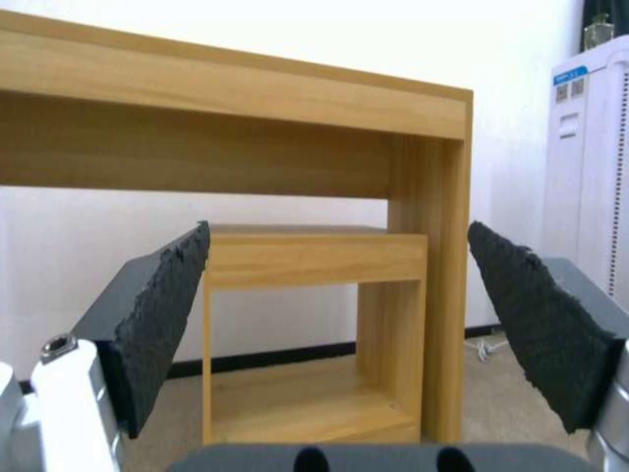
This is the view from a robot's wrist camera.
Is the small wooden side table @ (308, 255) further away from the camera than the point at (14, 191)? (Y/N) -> N
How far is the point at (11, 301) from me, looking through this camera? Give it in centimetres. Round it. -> 106 cm
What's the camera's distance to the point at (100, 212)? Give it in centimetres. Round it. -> 111 cm
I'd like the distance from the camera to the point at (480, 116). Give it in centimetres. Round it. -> 152 cm
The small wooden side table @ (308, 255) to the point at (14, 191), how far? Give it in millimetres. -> 1042 mm
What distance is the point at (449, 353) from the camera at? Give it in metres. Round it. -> 0.79 m
